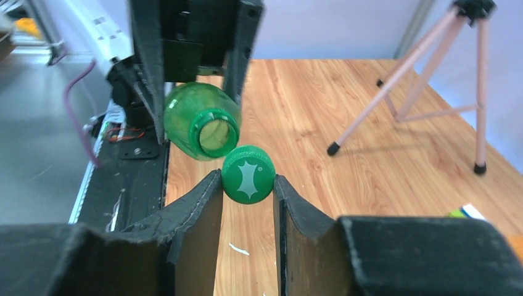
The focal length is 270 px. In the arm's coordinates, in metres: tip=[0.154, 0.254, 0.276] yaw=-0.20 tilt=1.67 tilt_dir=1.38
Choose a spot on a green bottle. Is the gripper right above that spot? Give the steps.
Green bottle: at (202, 116)
Going straight down, the gripper lands at: (248, 178)
Error right in the image ≈ -0.029 m
Error up in the image ≈ 0.027 m
Image right, in the arm's axes = (cos(yaw), sin(yaw)) = (cos(-0.20), sin(-0.20)) = (0.980, -0.199)
Image up, in the arm's axes = (-sin(yaw), cos(yaw)) = (0.199, 0.980)
Move = error right × image right + error up × image up = -0.029 × (0.980, -0.199) + 0.027 × (0.199, 0.980) = (-0.023, 0.032) m
Goal = tip + move = (0.154, 0.254) + (-0.023, 0.032) = (0.131, 0.286) m
Distance to move = √((-0.023)² + 0.032²) = 0.039 m
Lined up (within 0.02 m)? 0.039 ≥ 0.02, so no
